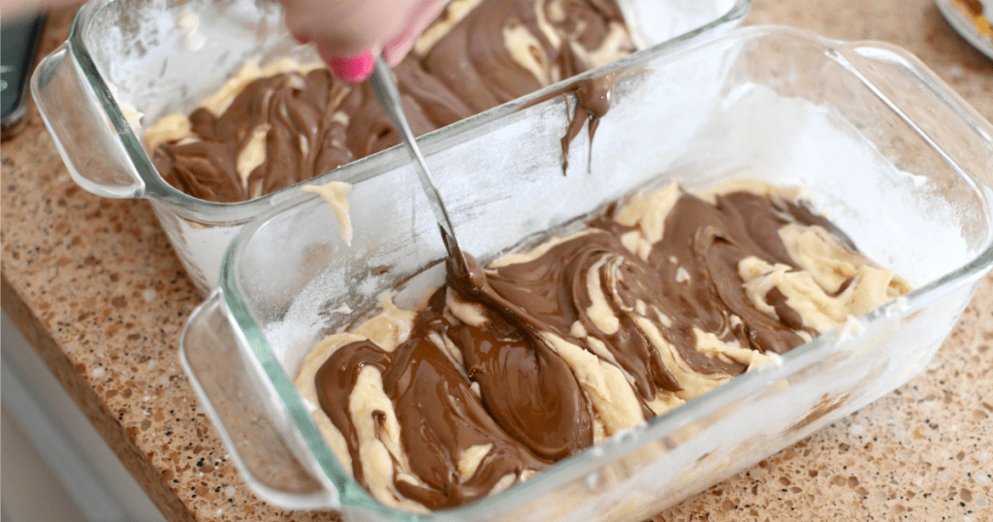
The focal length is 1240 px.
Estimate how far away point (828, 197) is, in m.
0.58
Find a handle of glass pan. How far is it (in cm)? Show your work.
Position in the image: (247, 410)
Endpoints: (194, 311), (301, 508)
Size in the image = √((301 - 194)² + (508 - 311)²) = 224 px
Actual size ≈ 7.5 cm
Distance from the camera = focal length · actual size / size in the image = 1240 · 7.5 / 224 = 41.5 cm
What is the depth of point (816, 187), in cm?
58.3
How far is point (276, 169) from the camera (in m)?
0.56
